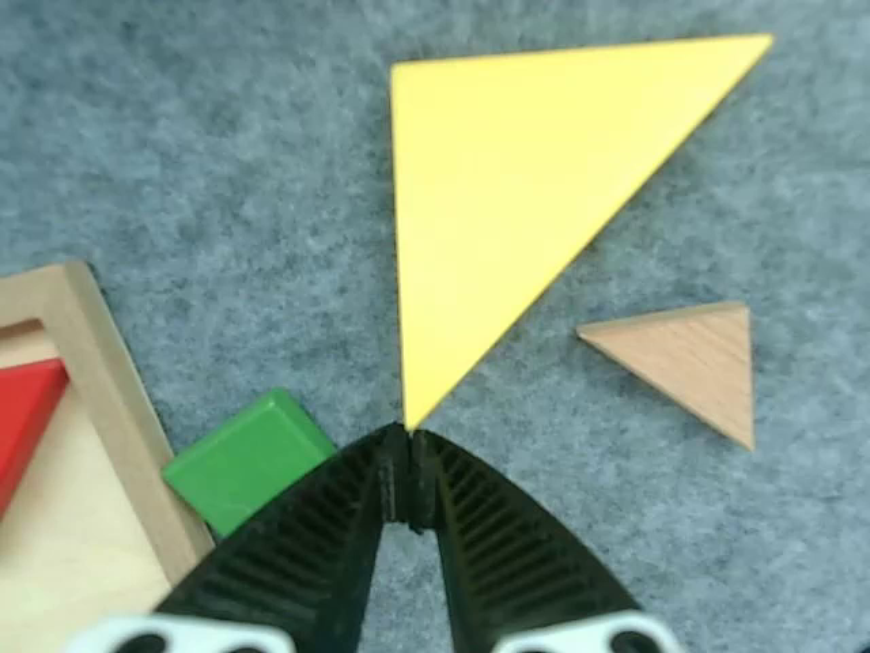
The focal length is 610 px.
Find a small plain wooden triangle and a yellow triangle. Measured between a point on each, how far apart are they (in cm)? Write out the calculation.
Small plain wooden triangle: pixel (687, 361), depth ≈ 12.8 cm
Yellow triangle: pixel (524, 177), depth ≈ 11.1 cm
Gap in the image plane ≈ 5.0 cm
Depth gap = 12.8 - 11.1 = 1.7 cm
Total distance = √(gap in the image plane² + depth gap²) = √(5.0² + 1.7²) = 5.3 cm
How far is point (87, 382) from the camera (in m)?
0.136
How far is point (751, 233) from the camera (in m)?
0.126
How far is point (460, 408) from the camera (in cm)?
14.1
